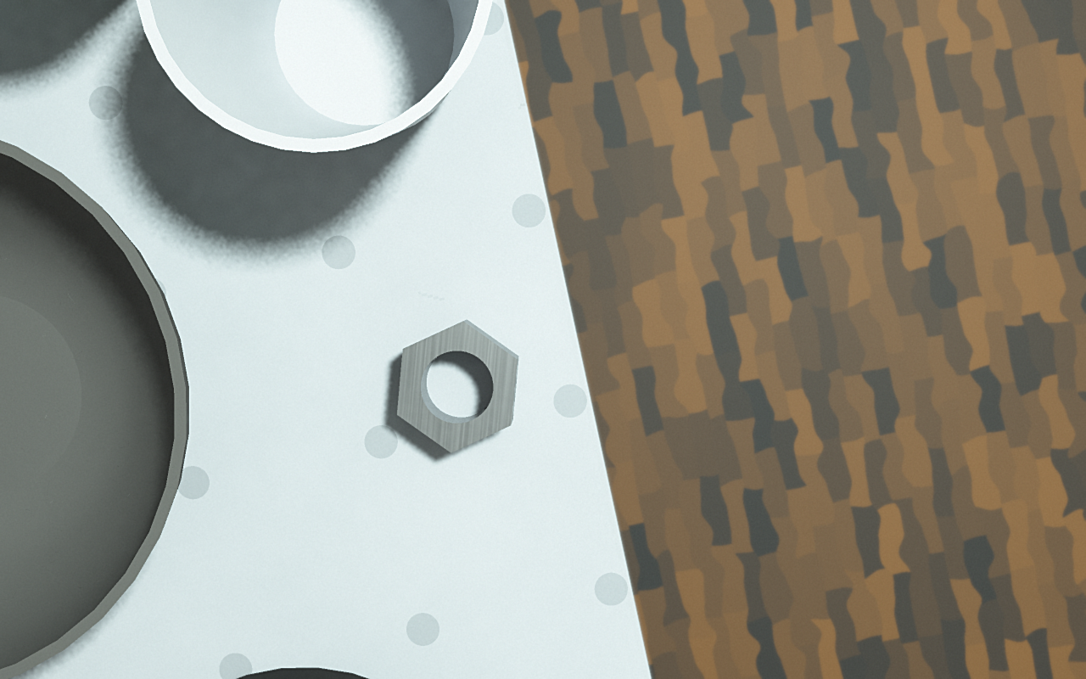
Comparing how far the nut @ x=436, y=419 and pixel x=898, y=544 are from the camera, the farther is pixel x=898, y=544.
The camera sees pixel x=887, y=59 at a depth of 1151 millimeters.
Relative to the camera, pixel x=106, y=434 sits at a depth of 390 millimeters.
The nut @ x=436, y=419 and pixel x=571, y=276 sit about 790 millimeters from each other.
Of pixel x=571, y=276 and pixel x=86, y=626, the shallower in depth is pixel x=86, y=626.
Measured point to point, pixel x=780, y=199 and pixel x=106, y=434 are 847 millimeters apart.
Seen from the camera, pixel x=1037, y=550 lies at a depth of 1168 millimeters.
